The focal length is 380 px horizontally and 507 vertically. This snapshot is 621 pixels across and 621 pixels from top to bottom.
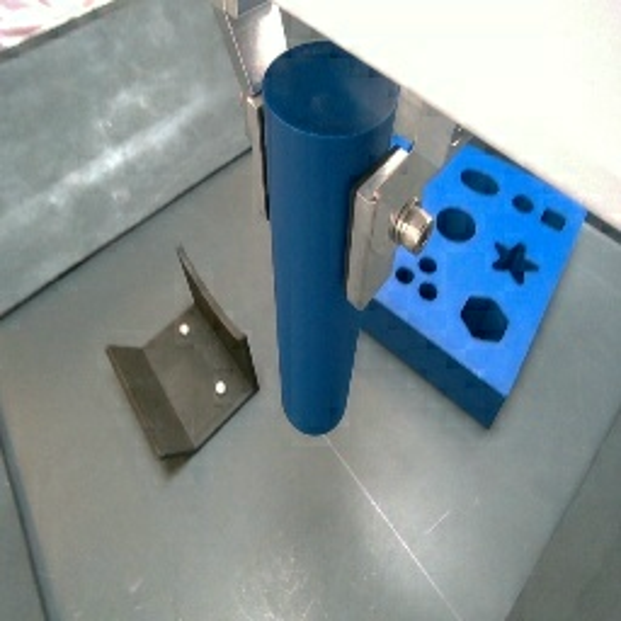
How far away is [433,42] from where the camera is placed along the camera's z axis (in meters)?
0.07

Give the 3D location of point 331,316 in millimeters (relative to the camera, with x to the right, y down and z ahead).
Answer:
(11, 2, 149)

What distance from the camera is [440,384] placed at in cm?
37.0

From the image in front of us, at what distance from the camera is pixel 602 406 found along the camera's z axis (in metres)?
0.36

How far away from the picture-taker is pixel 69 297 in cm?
47.0

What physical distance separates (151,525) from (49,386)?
0.18m

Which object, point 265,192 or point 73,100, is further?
point 73,100

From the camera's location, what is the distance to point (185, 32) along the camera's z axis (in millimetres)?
547

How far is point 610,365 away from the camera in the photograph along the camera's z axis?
376 mm

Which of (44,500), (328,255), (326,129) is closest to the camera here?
(326,129)

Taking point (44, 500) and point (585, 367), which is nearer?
point (44, 500)

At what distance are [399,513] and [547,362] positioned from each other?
0.648 feet

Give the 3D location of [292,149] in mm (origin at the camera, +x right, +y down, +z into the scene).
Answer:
(-3, -35, 108)

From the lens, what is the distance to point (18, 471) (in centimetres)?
36.7

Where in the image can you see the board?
(459,275)

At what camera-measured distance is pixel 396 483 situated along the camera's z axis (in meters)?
0.34

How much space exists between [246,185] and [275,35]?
43.2cm

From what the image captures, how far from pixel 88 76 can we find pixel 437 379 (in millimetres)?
516
